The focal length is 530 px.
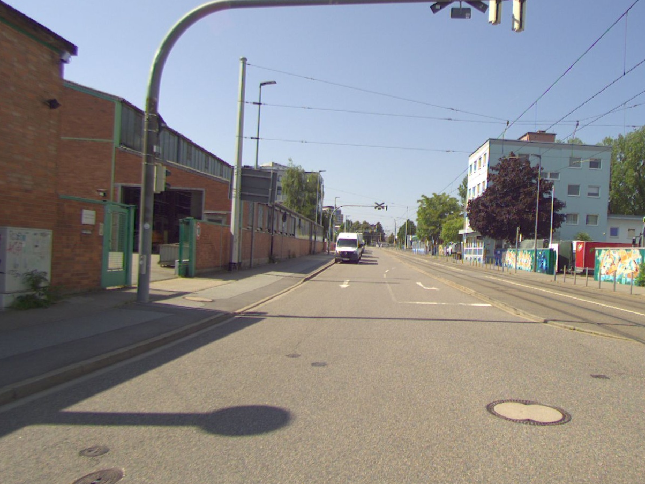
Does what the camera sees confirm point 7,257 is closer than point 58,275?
Yes

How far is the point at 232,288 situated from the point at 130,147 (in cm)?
1518

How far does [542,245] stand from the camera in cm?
4285

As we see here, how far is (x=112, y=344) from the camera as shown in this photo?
24.3ft

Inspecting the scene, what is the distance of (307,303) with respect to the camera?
14410 mm

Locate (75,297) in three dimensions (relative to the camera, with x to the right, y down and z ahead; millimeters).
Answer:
(-5125, 1129, 11789)

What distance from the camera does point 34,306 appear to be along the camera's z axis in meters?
10.1

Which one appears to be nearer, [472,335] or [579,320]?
[472,335]

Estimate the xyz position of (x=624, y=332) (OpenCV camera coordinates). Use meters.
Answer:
(5.75, 1.65, 9.52)

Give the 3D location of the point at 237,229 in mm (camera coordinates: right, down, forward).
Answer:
(-3680, -534, 24066)

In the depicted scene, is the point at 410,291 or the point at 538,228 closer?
the point at 410,291

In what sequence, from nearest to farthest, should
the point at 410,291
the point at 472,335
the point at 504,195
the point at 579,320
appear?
the point at 472,335
the point at 579,320
the point at 410,291
the point at 504,195

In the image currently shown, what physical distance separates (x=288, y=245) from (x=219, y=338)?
34.4m

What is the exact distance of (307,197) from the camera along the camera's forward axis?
7609cm

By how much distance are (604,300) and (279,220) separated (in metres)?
25.5

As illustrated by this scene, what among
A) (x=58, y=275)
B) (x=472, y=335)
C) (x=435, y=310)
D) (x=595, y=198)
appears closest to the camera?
(x=472, y=335)

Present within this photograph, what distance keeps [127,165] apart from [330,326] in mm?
20157

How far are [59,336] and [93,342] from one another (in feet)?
2.01

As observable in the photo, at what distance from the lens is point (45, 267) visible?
35.1 feet

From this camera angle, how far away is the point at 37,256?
10.5 m

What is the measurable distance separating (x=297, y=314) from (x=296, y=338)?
328 centimetres

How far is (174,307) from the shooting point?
1150cm

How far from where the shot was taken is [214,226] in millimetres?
22386
